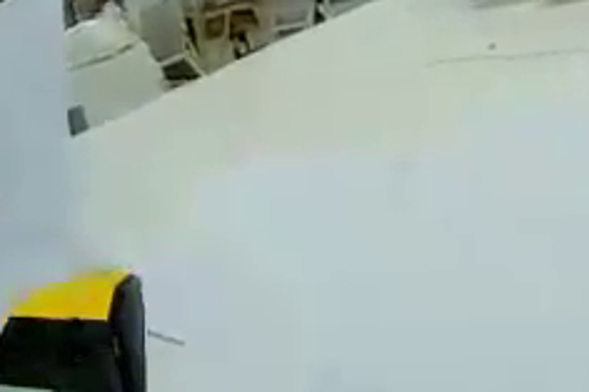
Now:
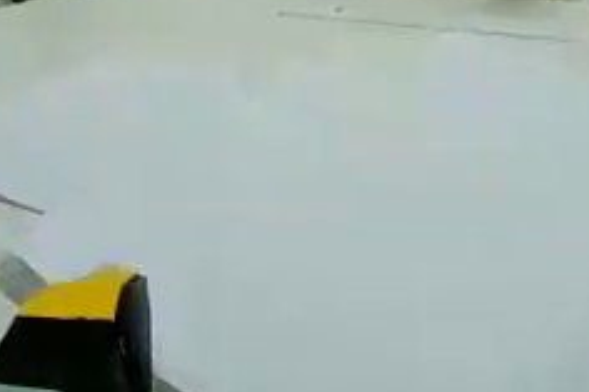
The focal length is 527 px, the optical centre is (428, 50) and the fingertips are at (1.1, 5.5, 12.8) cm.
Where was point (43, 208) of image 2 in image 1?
[183, 339]
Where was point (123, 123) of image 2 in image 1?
[269, 226]
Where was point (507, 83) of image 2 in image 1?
out of view
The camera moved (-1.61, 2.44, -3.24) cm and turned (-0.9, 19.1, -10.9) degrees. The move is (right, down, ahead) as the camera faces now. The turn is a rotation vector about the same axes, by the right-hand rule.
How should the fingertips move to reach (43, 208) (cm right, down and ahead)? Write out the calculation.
Same point in image 1: (183, 339)
Lens distortion: too large to triangulate
Depth by eye: about 16.7 cm
Right of the camera: about -15.9 cm
Down from the camera: about 6.5 cm
From the fingertips = (right, down, depth) - fingertips = (-15.9, 6.5, 16.7) - (1.1, 5.5, 12.8) = (-17.0, 1.0, 3.9) cm
Would the fingertips close on that exact spot? no
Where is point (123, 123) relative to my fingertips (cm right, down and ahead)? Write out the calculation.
Same point in image 1: (269, 226)
Lens distortion: too large to triangulate
Depth by eye: about 25.4 cm
Right of the camera: about -16.8 cm
Down from the camera: about 4.1 cm
From the fingertips = (right, down, depth) - fingertips = (-16.8, 4.1, 25.4) - (1.1, 5.5, 12.8) = (-17.9, -1.4, 12.6) cm
Would the fingertips close on that exact spot? no
